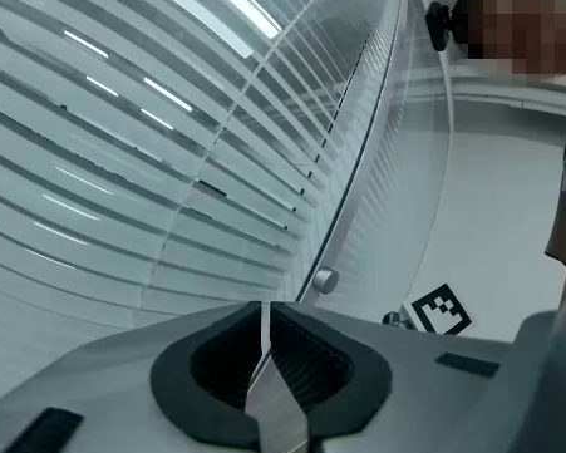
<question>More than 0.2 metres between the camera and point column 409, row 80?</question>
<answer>Yes</answer>
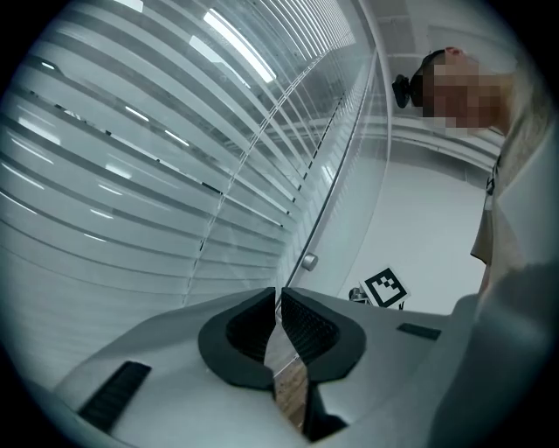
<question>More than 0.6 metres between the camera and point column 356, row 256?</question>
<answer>Yes</answer>
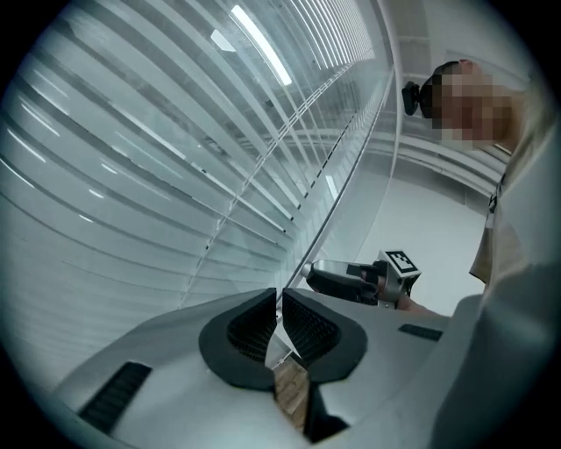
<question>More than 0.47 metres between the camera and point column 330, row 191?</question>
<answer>No</answer>
